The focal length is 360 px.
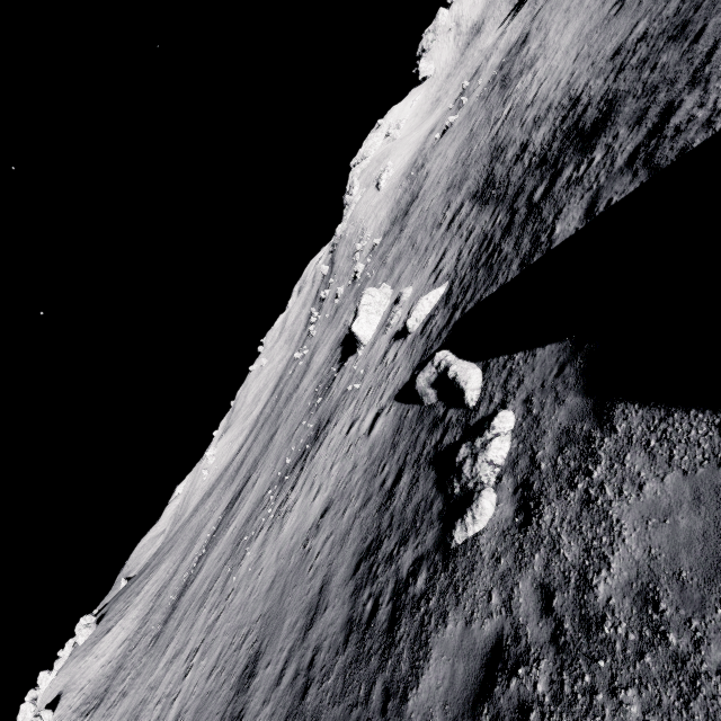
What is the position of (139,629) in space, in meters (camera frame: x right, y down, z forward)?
(-28.09, 34.10, 45.75)

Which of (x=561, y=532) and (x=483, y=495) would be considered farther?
(x=483, y=495)

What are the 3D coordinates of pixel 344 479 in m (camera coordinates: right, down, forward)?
(-0.74, 5.35, 16.23)

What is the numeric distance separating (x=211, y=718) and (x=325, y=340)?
1801 inches

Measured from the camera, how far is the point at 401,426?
45.4 feet

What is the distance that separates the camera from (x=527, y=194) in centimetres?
1527

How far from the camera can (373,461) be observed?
14453 millimetres

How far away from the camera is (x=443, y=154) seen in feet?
171

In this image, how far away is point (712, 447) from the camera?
422cm

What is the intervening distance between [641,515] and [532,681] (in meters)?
2.58

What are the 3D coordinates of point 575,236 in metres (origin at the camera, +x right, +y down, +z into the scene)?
(5.81, -3.37, 9.77)

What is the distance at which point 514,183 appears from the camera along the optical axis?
1802 centimetres

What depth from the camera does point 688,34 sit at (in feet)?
34.1

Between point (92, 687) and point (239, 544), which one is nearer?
point (239, 544)

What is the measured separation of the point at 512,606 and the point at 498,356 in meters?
6.08

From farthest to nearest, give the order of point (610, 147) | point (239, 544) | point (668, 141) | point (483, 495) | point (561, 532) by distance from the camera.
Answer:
point (239, 544)
point (610, 147)
point (668, 141)
point (483, 495)
point (561, 532)

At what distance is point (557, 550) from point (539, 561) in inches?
14.2

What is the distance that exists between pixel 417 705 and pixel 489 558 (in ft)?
8.82

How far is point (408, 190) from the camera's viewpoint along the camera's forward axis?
67.4 meters

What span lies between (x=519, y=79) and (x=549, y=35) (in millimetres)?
4659

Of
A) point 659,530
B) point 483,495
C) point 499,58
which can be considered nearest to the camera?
point 659,530

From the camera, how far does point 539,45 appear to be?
33656 millimetres

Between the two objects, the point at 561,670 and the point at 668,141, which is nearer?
the point at 561,670
